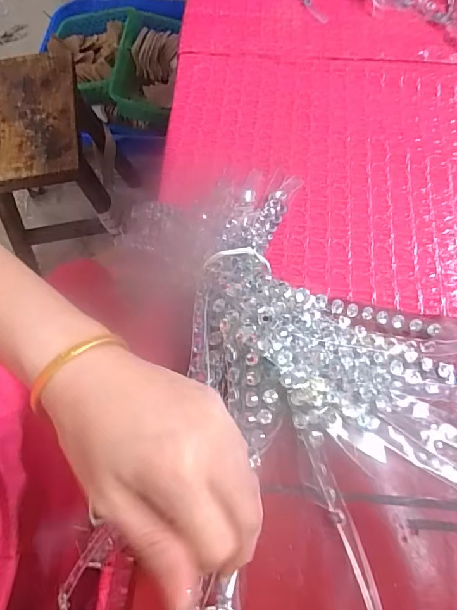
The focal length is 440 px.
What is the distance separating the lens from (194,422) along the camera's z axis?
0.19m

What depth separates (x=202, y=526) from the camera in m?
0.18

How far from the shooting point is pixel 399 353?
270 mm

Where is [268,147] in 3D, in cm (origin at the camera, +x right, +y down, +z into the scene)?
(3.4, -13.8, 37.3)

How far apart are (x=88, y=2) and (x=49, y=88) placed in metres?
0.80

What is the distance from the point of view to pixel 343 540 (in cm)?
24.4

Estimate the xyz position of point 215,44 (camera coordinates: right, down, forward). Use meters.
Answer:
(-0.013, -0.265, 0.422)

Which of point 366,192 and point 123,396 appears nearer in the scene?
point 123,396

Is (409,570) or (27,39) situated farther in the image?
(27,39)

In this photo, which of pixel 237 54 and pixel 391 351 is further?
pixel 237 54

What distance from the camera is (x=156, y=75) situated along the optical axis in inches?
49.64

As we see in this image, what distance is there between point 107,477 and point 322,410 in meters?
0.13

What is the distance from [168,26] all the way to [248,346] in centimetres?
137.6

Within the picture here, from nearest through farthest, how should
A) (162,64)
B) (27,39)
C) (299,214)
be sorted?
(299,214) → (162,64) → (27,39)

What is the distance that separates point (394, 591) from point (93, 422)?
178 millimetres

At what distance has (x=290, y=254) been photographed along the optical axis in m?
0.33

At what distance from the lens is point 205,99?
39.5 cm

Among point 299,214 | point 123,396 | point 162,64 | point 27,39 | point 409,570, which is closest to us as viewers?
point 123,396

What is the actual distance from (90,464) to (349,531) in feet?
0.48

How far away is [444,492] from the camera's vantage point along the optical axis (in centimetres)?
25.7

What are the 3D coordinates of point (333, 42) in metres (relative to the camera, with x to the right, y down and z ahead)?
(0.105, -0.265, 0.423)

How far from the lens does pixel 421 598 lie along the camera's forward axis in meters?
0.24

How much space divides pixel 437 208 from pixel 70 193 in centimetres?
112.9
